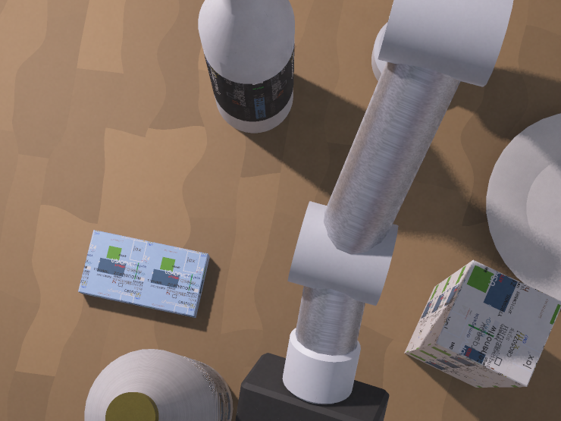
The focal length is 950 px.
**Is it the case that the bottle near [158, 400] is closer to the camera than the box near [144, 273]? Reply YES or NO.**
YES

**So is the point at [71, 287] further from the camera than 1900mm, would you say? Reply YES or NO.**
NO

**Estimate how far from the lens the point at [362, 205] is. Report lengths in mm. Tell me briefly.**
609mm, roughly.

